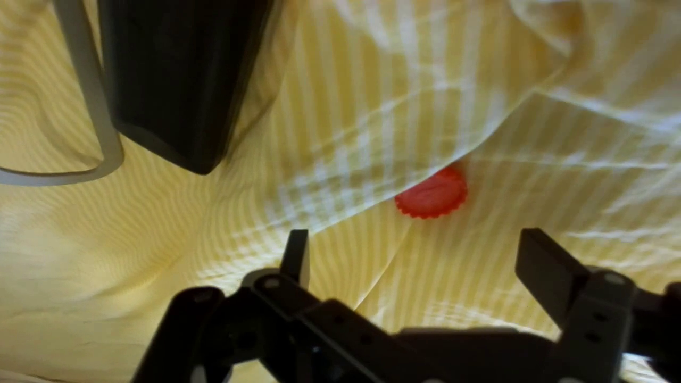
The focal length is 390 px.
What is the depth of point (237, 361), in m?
0.114
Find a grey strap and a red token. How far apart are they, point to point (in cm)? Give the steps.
Grey strap: pixel (103, 139), depth: about 21.4 cm
Red token: pixel (433, 195), depth: about 17.3 cm
Offset in the image plane: about 17.4 cm
Depth offset = 21.4 - 17.3 = 4.1 cm
Straight-line distance = sqrt(offset in the image plane^2 + depth offset^2) = sqrt(17.4^2 + 4.1^2) = 17.9 cm
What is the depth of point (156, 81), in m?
0.145
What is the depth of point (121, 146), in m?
0.220
